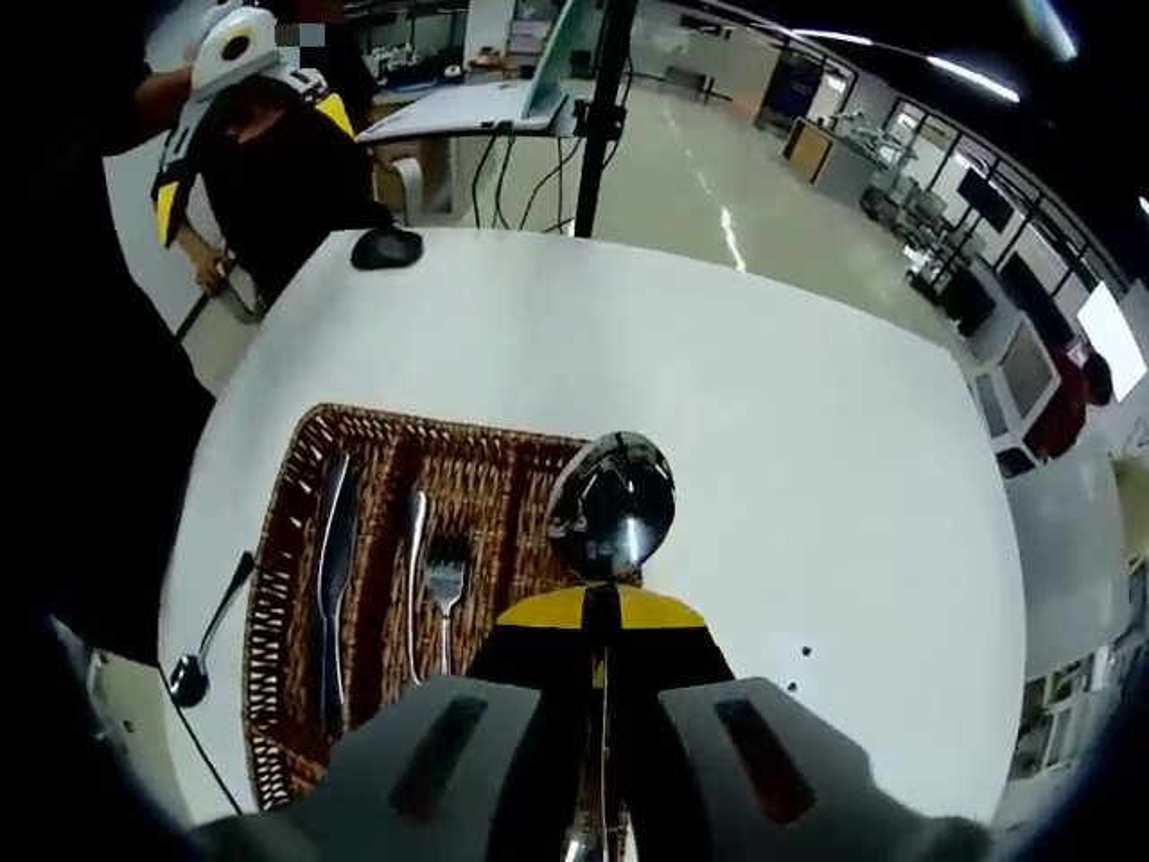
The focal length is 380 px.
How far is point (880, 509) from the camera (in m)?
0.31
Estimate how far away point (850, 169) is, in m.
3.04
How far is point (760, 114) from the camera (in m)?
4.50
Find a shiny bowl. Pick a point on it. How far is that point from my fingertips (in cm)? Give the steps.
Where the fingertips would meet: at (627, 573), depth ≈ 12.8 cm
Shiny bowl: at (611, 507), depth ≈ 12.5 cm
Forward = object depth − fingertip depth = 12.5 − 12.8 = -0.3 cm
Right of the fingertips ≈ -0.6 cm
Down from the fingertips ≈ -2.6 cm
Distance = √(forward² + right² + down²) = √((-0.3)² + (-0.6)² + (-2.6)²) = 2.7 cm
